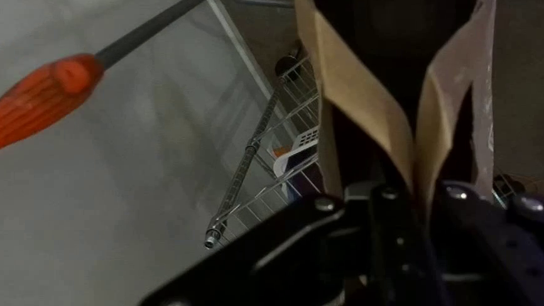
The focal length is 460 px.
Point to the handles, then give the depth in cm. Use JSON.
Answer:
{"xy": [416, 153], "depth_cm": 13.7}

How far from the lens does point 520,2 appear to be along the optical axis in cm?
136.9

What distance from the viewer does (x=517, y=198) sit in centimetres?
12.1

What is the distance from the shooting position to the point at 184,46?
49.36 inches

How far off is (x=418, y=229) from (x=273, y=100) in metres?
1.171

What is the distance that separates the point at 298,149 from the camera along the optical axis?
0.913 m

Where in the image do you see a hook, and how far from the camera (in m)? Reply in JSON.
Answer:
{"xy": [32, 110], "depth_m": 0.228}

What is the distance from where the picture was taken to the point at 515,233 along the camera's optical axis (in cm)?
9.9

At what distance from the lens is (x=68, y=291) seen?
2.261ft

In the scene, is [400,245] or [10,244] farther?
[10,244]

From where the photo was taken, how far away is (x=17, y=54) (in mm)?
789

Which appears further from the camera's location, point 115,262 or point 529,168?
point 529,168

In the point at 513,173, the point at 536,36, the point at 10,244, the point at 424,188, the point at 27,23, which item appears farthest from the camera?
the point at 513,173

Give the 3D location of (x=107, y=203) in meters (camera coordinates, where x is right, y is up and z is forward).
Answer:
(-0.274, -0.084, 0.811)

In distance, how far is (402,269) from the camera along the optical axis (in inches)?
3.51

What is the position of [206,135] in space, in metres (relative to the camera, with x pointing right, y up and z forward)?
(-0.158, 0.044, 1.157)

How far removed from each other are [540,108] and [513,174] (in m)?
0.287

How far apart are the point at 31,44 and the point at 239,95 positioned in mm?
649

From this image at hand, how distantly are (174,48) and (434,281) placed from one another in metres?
1.194
